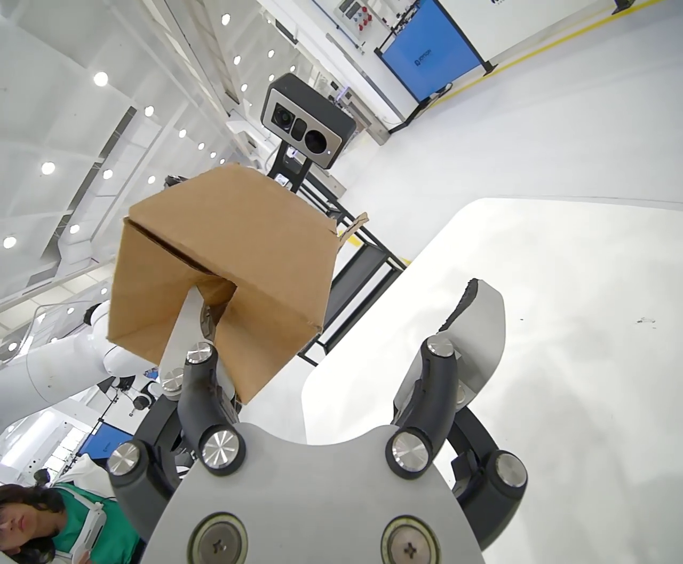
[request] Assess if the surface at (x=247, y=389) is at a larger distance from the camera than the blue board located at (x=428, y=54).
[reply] No.
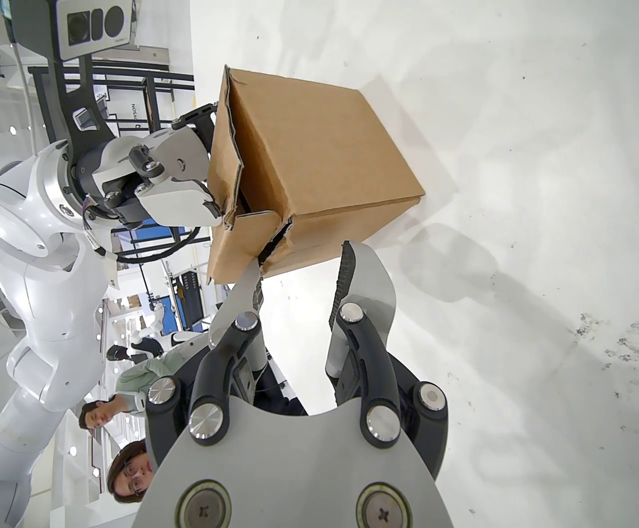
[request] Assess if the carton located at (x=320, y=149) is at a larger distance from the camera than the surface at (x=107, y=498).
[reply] No.
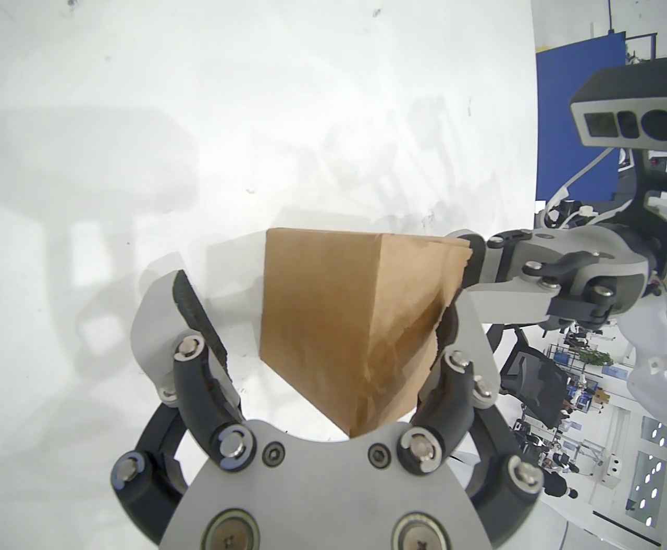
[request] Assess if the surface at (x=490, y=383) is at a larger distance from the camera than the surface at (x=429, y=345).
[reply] No.
